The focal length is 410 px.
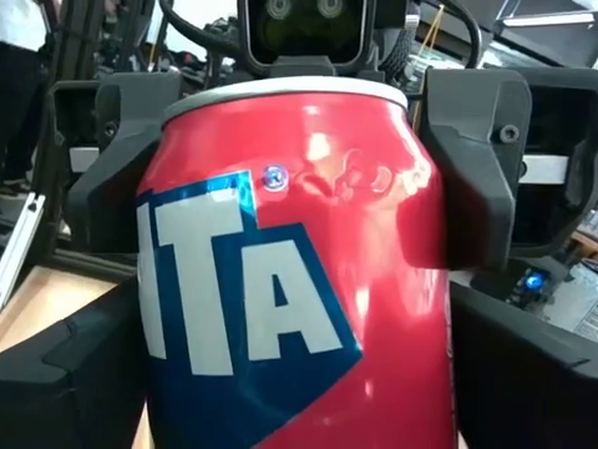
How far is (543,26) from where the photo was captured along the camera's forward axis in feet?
11.682

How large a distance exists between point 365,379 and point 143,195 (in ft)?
0.169

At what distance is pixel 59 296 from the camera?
49.9 centimetres

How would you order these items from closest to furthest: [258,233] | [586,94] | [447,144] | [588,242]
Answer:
[258,233] → [447,144] → [586,94] → [588,242]

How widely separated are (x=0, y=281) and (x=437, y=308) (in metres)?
0.529

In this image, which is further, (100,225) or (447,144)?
(447,144)

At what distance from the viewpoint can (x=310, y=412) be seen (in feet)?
0.216

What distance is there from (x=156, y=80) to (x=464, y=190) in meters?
0.098

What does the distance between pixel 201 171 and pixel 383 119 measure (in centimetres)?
3.4

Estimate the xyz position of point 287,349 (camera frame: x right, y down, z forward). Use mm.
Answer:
(-2, 20, 66)

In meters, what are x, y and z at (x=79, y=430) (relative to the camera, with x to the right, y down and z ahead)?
(-0.035, 0.033, 0.061)

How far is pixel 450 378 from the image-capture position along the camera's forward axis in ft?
0.264

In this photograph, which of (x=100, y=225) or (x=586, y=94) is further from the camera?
(x=586, y=94)

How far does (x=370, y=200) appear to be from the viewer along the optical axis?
0.228 feet

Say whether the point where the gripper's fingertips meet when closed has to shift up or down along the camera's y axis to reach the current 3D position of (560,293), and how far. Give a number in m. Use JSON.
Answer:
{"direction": "down", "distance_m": 0.040}

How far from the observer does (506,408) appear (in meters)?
0.076

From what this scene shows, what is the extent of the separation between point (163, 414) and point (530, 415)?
0.063 meters

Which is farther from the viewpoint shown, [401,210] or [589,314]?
[589,314]

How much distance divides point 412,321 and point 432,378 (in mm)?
12

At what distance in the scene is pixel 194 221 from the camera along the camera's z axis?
6.8cm

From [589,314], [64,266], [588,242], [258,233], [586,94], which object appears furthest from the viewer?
[588,242]

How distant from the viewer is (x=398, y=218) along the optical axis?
0.234ft

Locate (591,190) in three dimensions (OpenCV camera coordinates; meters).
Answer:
(0.092, -0.011, 0.136)

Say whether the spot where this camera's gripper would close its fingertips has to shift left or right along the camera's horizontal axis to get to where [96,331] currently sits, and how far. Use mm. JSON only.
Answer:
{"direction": "left", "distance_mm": 36}

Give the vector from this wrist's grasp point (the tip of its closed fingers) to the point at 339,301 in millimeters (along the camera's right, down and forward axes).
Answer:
(6, -5, -43)

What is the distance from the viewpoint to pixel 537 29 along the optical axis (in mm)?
3577

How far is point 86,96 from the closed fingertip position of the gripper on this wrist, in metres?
0.105
